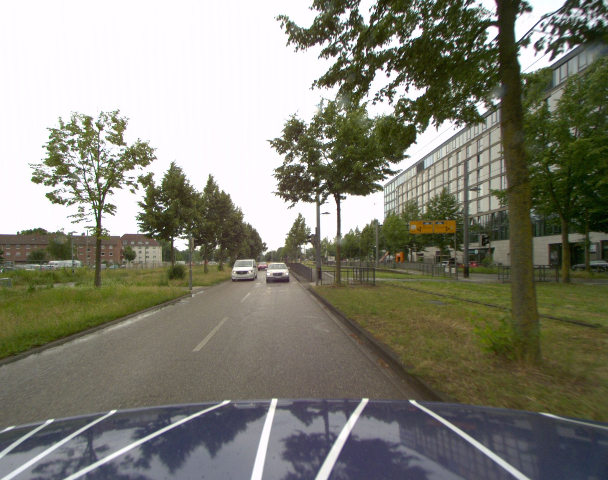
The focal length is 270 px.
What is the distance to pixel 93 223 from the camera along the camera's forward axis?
1212 cm

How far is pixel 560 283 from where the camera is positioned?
14515mm

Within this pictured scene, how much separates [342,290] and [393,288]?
367cm

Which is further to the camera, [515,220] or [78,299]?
[78,299]

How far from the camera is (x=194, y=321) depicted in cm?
740

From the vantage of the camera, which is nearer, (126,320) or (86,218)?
(126,320)

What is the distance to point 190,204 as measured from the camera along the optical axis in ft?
70.8

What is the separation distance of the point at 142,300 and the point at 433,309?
10606 millimetres

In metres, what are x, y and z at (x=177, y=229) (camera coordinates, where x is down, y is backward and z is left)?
(-0.90, -22.61, 11.16)

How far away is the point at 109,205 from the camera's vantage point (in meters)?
14.3

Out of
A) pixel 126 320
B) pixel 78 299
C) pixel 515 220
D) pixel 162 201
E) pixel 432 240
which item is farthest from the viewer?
pixel 432 240

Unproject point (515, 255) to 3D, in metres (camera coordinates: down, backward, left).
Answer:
(0.20, -3.50, -2.49)

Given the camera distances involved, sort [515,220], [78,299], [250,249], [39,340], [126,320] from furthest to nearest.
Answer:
[250,249] → [78,299] → [126,320] → [39,340] → [515,220]

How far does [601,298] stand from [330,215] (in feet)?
45.0

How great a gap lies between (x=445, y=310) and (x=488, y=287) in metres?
7.81

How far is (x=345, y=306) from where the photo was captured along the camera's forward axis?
8.62 metres

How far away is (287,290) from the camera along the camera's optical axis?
48.8 ft

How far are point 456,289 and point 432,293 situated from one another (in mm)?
2176

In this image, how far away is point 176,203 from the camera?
64.2ft

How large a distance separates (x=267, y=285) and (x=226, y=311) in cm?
910

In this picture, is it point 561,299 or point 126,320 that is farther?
point 561,299

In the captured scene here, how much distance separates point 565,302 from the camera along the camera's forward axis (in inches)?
388

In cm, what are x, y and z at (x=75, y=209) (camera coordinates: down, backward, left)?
(-159, -1293, 1196)
